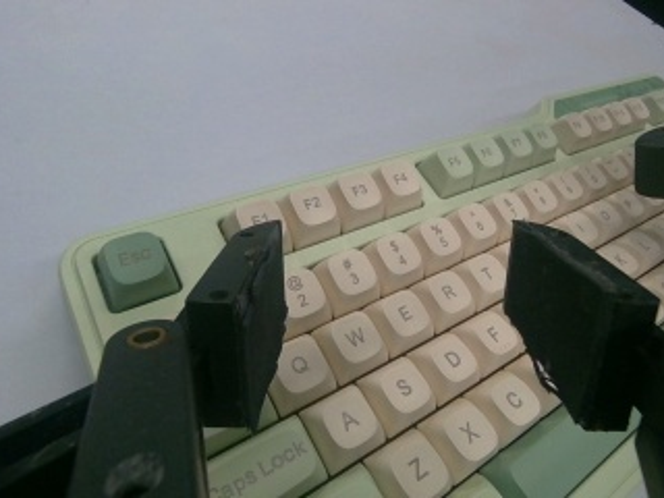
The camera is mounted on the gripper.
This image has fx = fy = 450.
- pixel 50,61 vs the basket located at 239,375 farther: Not in this picture
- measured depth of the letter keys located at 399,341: 13.5 centimetres
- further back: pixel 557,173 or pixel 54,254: Pixel 557,173
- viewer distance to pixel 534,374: 13.7 centimetres
